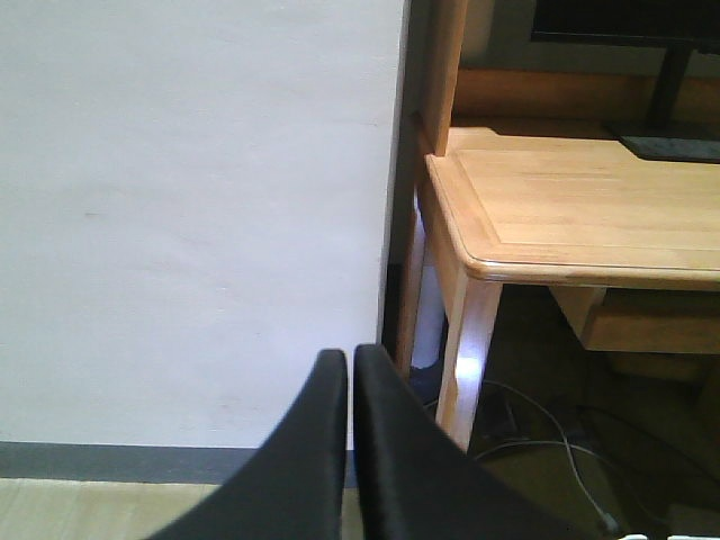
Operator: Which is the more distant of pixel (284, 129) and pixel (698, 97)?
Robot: pixel (698, 97)
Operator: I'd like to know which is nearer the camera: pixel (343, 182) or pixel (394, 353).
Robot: pixel (343, 182)
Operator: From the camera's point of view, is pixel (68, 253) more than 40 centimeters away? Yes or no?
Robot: yes
